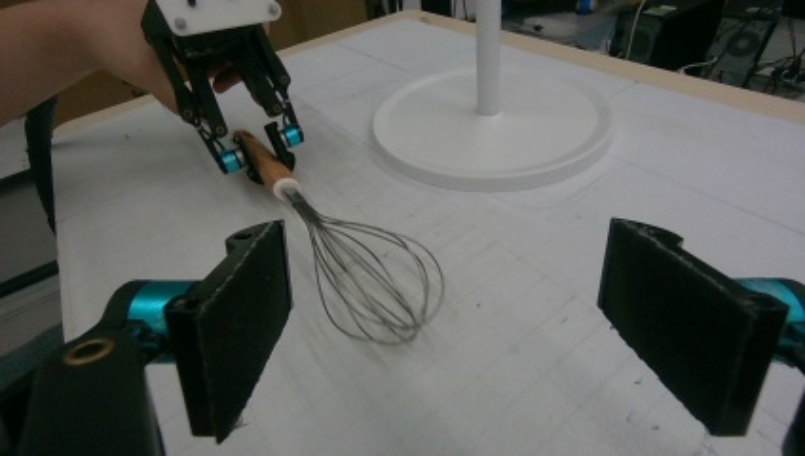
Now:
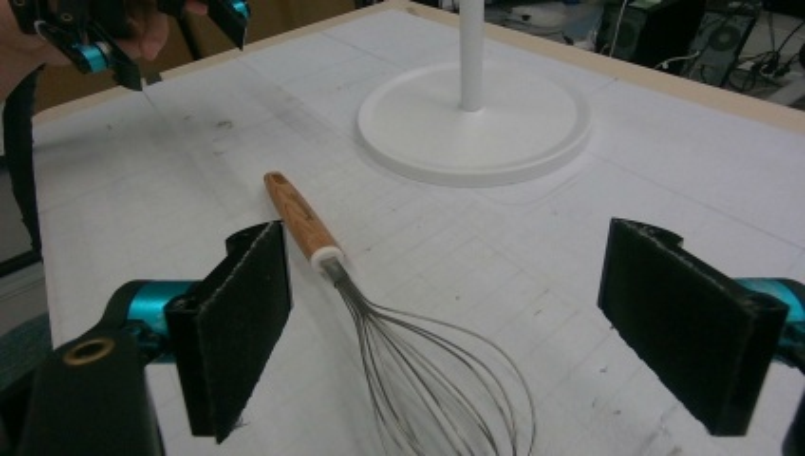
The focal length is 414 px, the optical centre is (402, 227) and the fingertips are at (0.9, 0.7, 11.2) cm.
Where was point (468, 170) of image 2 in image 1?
[486, 174]
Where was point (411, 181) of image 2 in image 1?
[428, 186]
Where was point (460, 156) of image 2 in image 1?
[477, 160]
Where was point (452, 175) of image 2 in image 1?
[470, 179]
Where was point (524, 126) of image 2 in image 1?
[544, 129]
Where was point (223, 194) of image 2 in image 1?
[236, 201]
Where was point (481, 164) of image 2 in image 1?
[500, 168]
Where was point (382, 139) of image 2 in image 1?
[397, 144]
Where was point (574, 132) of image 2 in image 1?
[595, 134]
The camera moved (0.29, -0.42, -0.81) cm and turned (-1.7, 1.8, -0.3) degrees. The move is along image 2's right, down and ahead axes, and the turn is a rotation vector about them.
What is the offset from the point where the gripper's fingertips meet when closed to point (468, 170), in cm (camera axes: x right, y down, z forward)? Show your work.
In image 1: (486, 174)
Lens distortion: small
Without the rotation = (486, 174) rotated by (1.7, -1.8, 0.3) degrees = (473, 162)
Shift in y = 162 − 170 = -8 px, too small to triangulate
Depth ≈ 30.6 cm
Right of the camera = (x − centre x) × depth ÷ focal length = (468 − 402) × 30.6 ÷ 414 = 4.9 cm
Down from the camera = (y − centre y) × depth ÷ focal length = (170 − 227) × 30.6 ÷ 414 = -4.2 cm
From the fingertips = (right, down, depth) − fingertips = (4.9, -4.2, 30.6) − (0.9, 0.7, 11.2) = (4.0, -4.9, 19.4) cm
Is that point where the fingertips would close? no
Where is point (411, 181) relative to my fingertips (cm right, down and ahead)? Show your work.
In image 1: (428, 186)
Lens distortion: small
Without the rotation = (428, 186) rotated by (1.7, -1.8, 0.3) degrees = (415, 174)
Shift in y = 174 − 181 = -7 px, too small to triangulate
Depth ≈ 32.0 cm
Right of the camera = (x − centre x) × depth ÷ focal length = (411 − 402) × 32.0 ÷ 414 = 0.7 cm
Down from the camera = (y − centre y) × depth ÷ focal length = (181 − 227) × 32.0 ÷ 414 = -3.6 cm
From the fingertips = (right, down, depth) − fingertips = (0.7, -3.6, 32.0) − (0.9, 0.7, 11.2) = (-0.2, -4.3, 20.8) cm
Is that point where the fingertips would close? no
